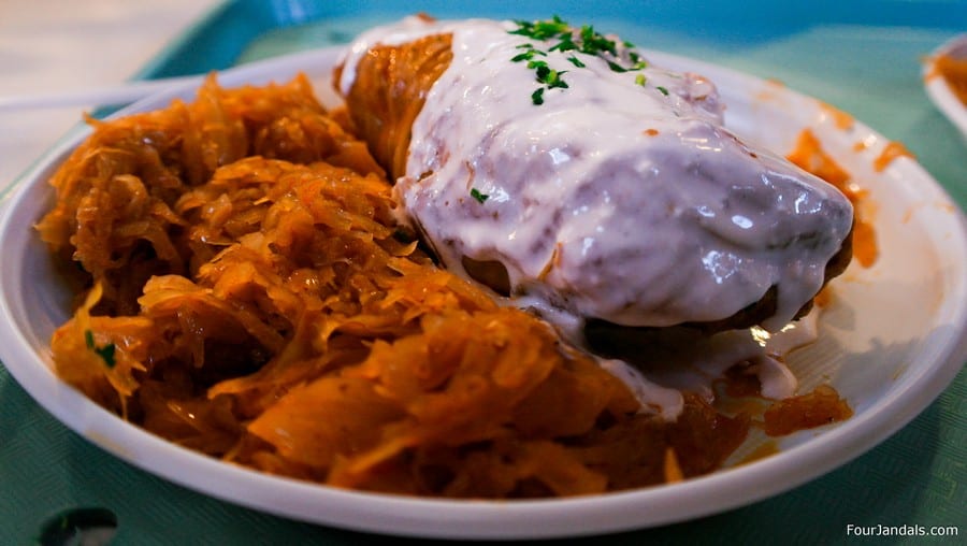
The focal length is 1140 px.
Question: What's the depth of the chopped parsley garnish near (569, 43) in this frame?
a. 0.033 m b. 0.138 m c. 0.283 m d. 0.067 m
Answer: c

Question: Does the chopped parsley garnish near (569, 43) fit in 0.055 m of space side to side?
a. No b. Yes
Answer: b

